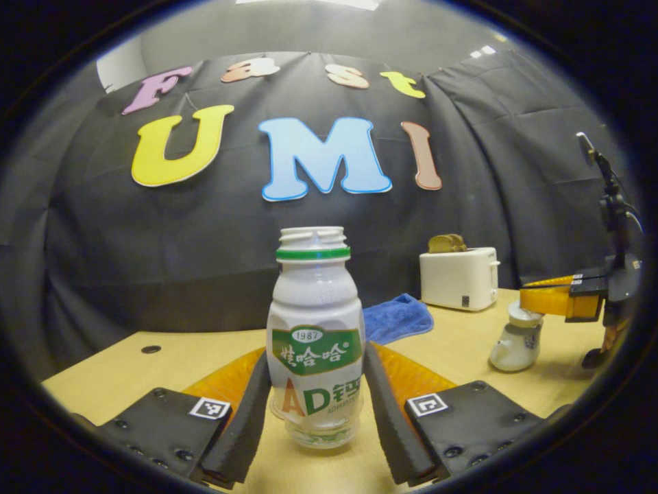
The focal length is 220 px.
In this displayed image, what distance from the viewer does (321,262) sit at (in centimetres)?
10.7

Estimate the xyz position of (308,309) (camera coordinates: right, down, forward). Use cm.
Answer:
(-0.9, 3.4, 10.0)

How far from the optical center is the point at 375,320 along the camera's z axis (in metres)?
0.449

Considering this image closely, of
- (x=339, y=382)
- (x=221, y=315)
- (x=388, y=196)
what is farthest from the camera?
(x=388, y=196)

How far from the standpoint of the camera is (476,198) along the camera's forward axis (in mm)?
750

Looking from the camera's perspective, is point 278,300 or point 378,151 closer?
point 278,300

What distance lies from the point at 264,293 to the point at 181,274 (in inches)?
9.28

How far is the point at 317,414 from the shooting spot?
96 millimetres

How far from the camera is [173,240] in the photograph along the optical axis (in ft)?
1.567

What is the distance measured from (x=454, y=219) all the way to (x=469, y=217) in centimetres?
10.0

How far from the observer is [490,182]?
725 millimetres

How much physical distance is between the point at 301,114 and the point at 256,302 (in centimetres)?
67.3

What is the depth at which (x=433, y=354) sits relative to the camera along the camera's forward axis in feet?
1.040

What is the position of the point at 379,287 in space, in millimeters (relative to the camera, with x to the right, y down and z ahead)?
(147, 133, 614)

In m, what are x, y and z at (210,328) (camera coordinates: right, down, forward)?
(-0.320, 0.253, 0.497)

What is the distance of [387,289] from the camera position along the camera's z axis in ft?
2.035

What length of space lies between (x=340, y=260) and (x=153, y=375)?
1.456ft

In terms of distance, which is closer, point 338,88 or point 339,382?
point 339,382

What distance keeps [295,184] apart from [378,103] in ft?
1.824

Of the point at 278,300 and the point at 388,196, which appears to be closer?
the point at 278,300

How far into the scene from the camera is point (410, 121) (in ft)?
2.330

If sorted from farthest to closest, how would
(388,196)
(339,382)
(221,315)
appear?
(388,196), (221,315), (339,382)

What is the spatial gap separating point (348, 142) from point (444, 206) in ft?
1.368
